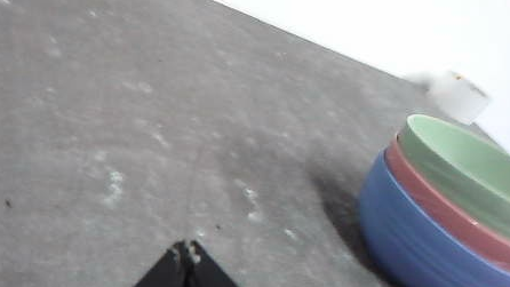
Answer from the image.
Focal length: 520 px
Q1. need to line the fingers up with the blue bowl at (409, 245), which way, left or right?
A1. Right!

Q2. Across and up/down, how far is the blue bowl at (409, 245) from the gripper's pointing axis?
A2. You'd move 0.17 m right and 0.13 m down.

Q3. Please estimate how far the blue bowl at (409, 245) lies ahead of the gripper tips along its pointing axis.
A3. Close to 0.23 m.

